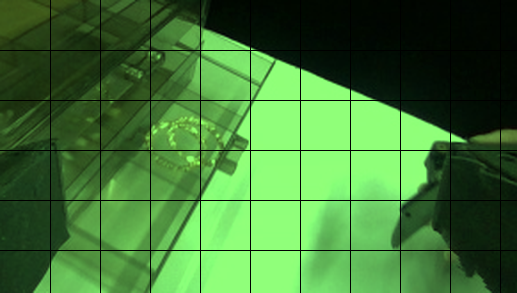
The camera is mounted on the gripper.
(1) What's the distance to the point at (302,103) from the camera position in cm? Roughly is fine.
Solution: 41 cm
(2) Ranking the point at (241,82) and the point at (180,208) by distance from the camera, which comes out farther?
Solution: the point at (241,82)
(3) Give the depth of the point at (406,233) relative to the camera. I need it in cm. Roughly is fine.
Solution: 24 cm
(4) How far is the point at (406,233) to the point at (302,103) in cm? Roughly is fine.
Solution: 20 cm
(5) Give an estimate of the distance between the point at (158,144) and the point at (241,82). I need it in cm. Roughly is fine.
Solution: 13 cm
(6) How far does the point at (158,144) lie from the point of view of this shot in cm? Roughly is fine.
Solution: 31 cm
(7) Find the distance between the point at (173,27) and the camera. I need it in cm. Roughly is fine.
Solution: 27 cm
